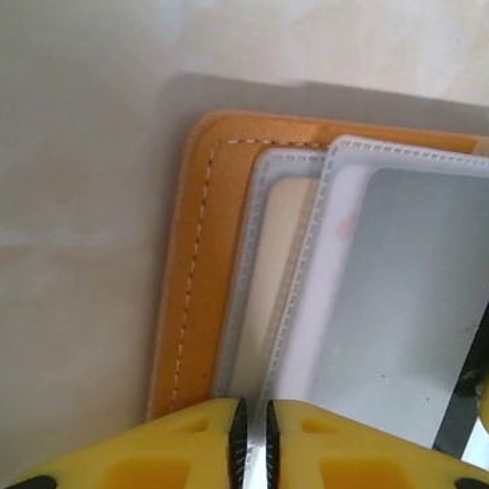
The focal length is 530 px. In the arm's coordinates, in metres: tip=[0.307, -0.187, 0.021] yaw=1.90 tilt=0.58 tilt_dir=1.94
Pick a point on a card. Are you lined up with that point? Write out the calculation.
Card: pixel (460, 294)
Spot straight below the gripper: (243, 410)
Error right in the image ≈ 0.054 m
Error up in the image ≈ 0.009 m
Image right, in the arm's axes = (cos(yaw), sin(yaw)) = (cos(1.90), sin(1.90)) = (-0.323, 0.946)
Image up, in the arm's axes = (-sin(yaw), cos(yaw)) = (-0.946, -0.323)
Move = error right × image right + error up × image up = 0.054 × (-0.323, 0.946) + 0.009 × (-0.946, -0.323) = (-0.026, 0.048) m
Goal = tip + move = (0.307, -0.187) + (-0.026, 0.048) = (0.281, -0.139) m
Distance to move = √((-0.026)² + 0.048²) = 0.055 m
Lined up (within 0.02 m)? 0.055 ≥ 0.02, so no
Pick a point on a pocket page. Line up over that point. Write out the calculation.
Pocket page: pixel (279, 294)
Spot straight below the gripper: (243, 410)
Error right in the image ≈ 0.008 m
Error up in the image ≈ 0.023 m
Image right, in the arm's axes = (cos(yaw), sin(yaw)) = (cos(1.90), sin(1.90)) = (-0.323, 0.946)
Image up, in the arm's axes = (-sin(yaw), cos(yaw)) = (-0.946, -0.323)
Move = error right × image right + error up × image up = 0.008 × (-0.323, 0.946) + 0.023 × (-0.946, -0.323) = (-0.024, 0.000) m
Goal = tip + move = (0.307, -0.187) + (-0.024, 0.000) = (0.283, -0.187) m
Distance to move = √((-0.024)² + 0.000²) = 0.024 m
Lined up already (within 0.02 m)? 0.024 ≥ 0.02, so no
